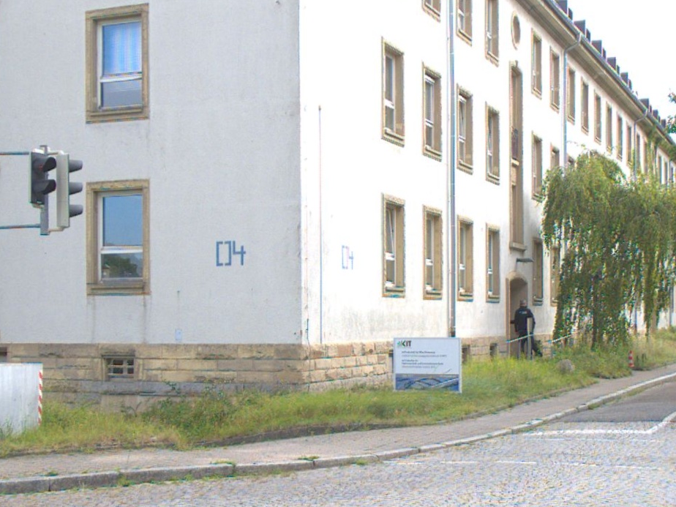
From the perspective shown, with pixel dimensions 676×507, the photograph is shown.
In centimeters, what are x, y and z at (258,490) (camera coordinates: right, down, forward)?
(-80, 227, 1177)

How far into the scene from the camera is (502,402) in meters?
22.0

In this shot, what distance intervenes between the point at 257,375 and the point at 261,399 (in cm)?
174

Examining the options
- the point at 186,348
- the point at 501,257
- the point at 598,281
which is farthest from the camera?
the point at 598,281

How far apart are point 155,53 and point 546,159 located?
71.3 feet

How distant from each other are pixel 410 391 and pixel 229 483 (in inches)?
381

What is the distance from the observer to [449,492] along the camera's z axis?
11.0 meters

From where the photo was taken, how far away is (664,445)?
49.9ft

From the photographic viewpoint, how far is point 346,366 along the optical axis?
24842 mm

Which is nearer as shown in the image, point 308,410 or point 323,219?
point 308,410

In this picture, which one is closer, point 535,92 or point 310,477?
point 310,477

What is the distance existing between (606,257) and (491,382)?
59.7ft

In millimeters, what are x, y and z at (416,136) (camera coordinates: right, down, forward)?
(1953, -2765, 29555)

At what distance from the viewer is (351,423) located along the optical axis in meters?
18.8

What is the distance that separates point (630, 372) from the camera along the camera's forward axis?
35009 mm

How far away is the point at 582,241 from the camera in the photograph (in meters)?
39.8

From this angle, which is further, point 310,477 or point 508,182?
point 508,182

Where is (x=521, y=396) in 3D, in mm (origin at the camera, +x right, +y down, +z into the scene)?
(3640, 2698, 23330)

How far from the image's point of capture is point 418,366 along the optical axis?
72.3 feet

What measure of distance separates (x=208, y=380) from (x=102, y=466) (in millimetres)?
10332

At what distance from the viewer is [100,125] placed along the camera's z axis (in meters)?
24.9

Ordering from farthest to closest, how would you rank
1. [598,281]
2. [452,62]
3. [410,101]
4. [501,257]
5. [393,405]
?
1. [598,281]
2. [501,257]
3. [452,62]
4. [410,101]
5. [393,405]

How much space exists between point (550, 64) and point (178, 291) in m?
23.9
